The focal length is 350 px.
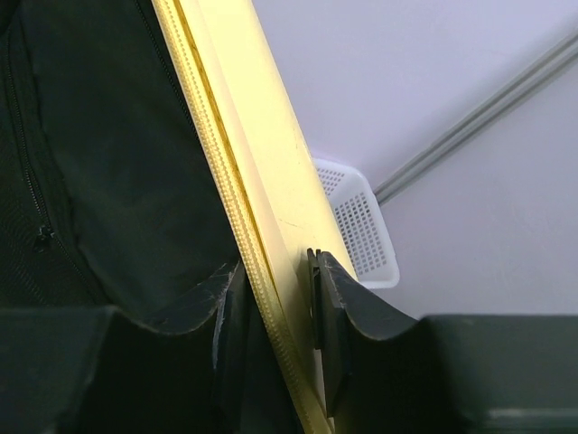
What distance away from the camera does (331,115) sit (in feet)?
2.08

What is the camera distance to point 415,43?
52.0cm

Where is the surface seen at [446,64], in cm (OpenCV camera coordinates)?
(24.5, -23.8, 54.9)

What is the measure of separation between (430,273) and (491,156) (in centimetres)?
23.0

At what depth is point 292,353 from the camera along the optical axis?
106 millimetres

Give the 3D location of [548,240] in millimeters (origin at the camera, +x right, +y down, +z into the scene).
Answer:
(361, 34, 489)

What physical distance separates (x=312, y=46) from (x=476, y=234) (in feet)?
1.32

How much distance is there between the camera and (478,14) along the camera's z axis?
486 millimetres

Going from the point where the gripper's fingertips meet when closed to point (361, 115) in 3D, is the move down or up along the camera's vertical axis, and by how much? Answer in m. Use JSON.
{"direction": "up", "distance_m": 0.200}

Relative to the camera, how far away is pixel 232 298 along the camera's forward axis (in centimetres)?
9.3

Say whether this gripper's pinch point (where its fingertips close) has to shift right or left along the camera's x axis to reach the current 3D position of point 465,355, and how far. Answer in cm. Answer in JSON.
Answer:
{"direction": "right", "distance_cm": 1.8}

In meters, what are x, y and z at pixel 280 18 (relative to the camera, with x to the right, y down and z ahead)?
(-0.014, -0.274, 0.485)

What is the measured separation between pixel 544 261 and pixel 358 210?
0.34 meters

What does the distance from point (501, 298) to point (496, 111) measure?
0.31 m

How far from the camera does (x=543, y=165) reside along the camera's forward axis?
52.2cm

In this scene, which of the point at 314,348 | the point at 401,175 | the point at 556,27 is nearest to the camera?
the point at 314,348

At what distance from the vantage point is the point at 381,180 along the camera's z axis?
0.79 metres

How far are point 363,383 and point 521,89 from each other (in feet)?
2.16

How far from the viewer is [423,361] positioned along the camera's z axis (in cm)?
3.4

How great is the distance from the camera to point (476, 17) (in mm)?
488

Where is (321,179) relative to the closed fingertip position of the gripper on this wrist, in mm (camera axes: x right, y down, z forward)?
(68, -94, 581)

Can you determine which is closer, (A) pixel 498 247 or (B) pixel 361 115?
(A) pixel 498 247

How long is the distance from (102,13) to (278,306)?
0.551 feet

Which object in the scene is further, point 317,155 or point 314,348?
point 317,155

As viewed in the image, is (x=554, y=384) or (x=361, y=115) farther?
(x=361, y=115)

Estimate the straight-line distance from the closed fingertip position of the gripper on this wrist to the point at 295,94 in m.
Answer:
0.50

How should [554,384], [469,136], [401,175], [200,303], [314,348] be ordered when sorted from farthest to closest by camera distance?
[401,175] > [469,136] > [314,348] > [200,303] > [554,384]
